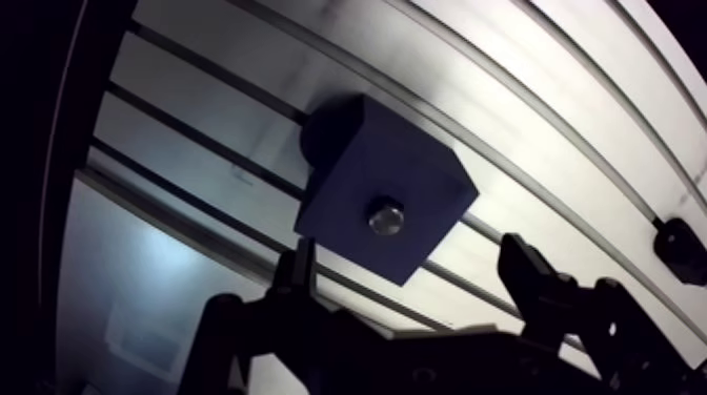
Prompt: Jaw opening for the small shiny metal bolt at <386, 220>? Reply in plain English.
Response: Around 18 millimetres, I'd say.

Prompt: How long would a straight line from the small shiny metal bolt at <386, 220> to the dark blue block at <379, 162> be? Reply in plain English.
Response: That's roughly 30 millimetres.

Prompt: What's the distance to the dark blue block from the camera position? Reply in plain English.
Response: The depth is 204 millimetres.

